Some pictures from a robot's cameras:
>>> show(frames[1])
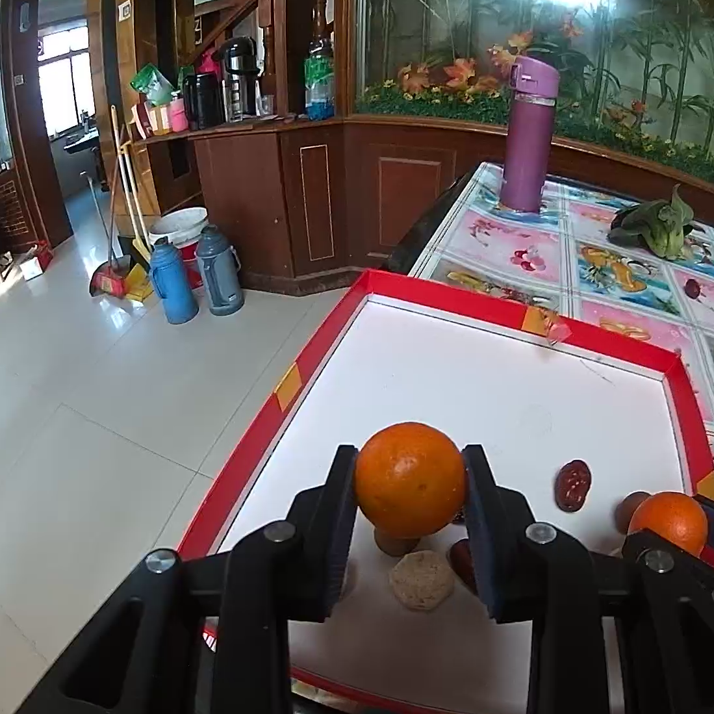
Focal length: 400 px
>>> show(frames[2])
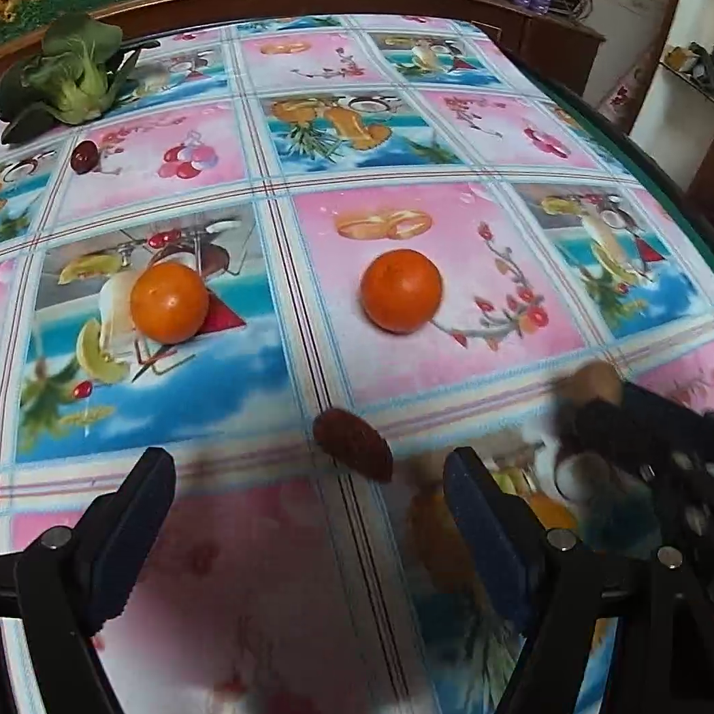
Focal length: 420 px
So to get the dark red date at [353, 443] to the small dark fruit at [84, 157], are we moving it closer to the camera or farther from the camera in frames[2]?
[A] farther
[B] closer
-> [A]
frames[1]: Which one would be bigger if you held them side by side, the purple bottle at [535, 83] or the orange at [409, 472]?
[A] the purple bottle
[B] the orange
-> [A]
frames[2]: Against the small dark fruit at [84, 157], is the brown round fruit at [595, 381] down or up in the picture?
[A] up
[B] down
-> [B]
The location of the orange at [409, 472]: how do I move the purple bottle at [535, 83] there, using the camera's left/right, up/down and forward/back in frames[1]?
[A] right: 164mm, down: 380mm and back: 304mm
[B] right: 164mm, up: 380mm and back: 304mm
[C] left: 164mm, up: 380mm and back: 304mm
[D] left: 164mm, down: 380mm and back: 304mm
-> [D]
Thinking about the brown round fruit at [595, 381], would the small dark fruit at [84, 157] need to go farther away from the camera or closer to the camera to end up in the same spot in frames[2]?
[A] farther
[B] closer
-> [B]
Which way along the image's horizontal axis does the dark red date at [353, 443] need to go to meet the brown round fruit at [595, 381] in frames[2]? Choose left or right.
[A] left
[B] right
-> [B]
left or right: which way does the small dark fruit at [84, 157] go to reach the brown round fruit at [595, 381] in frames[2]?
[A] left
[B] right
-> [B]
